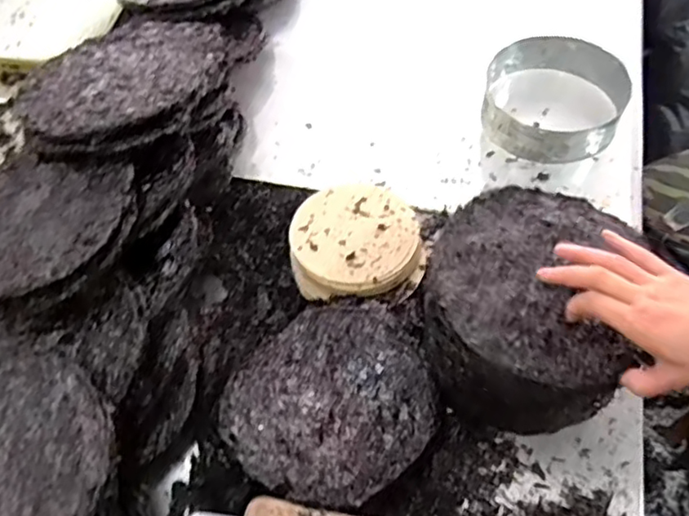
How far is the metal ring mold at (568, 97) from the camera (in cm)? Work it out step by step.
Endpoints: (483, 99), (630, 99)
True size ~ 19.6 cm
Apparent size = 630 - 483 = 147 px
Focal length ~ 610 px
Distance = focal length * true size / apparent size = 610 * 19.6 / 147 = 81.3 cm
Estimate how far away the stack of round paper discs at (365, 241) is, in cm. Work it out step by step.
Endpoints: (288, 241), (422, 241)
True size ~ 15.7 cm
Apparent size = 422 - 288 = 134 px
Distance = focal length * true size / apparent size = 610 * 15.7 / 134 = 71.5 cm
